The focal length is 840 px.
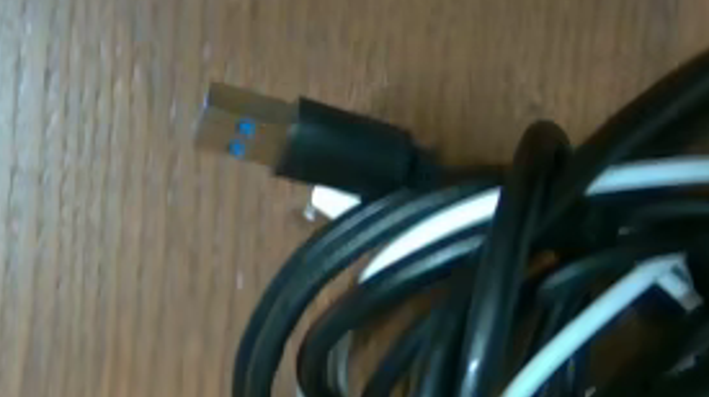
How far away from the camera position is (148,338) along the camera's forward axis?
166 millimetres

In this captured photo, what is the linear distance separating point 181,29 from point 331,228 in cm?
4.8

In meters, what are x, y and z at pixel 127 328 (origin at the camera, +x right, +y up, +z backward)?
(-0.045, -0.026, -0.165)

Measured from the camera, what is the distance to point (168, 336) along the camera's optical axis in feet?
0.55

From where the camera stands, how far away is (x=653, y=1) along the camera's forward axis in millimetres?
179

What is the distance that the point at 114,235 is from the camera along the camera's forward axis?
0.16 meters

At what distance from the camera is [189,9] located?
16.3 centimetres

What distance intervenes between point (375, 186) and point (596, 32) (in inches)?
2.40

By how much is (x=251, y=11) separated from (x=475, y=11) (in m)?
0.04

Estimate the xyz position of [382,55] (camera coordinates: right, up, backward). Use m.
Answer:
(0.006, 0.028, -0.170)

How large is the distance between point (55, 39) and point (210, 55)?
2.9cm

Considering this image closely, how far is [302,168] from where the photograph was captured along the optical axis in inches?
6.15

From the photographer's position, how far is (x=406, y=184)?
0.15 meters

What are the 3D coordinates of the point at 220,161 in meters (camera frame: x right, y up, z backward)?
(-0.027, 0.007, -0.166)

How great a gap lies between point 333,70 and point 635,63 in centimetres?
6.5

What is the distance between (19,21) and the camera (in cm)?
15.7

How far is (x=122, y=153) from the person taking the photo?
16.3cm

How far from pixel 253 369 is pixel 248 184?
3.7cm
